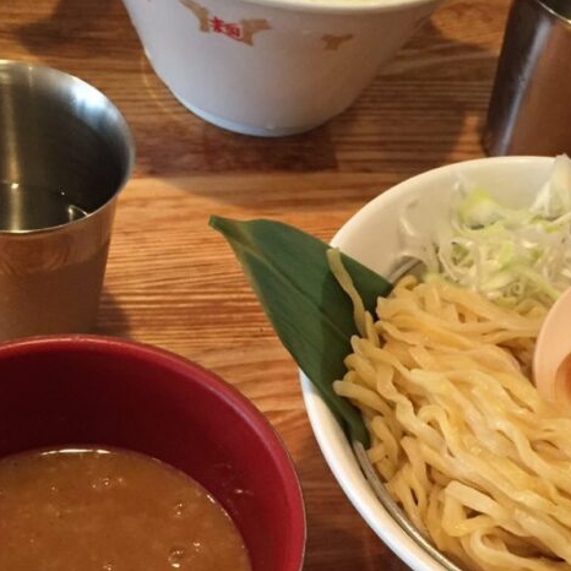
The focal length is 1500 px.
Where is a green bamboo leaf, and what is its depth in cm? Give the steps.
Position in the image: (305, 302)
Endpoints: (259, 221), (366, 444)
Span in the image = √((366 - 259)² + (444 - 221)²) = 247 px
Physical span ≈ 8.6 cm
Distance from the camera = focal length × physical span / span in the image = 1500 × 8.6 / 247 = 52.2 cm
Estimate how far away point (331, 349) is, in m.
0.53
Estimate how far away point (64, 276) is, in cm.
52.3
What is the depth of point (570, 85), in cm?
65.2
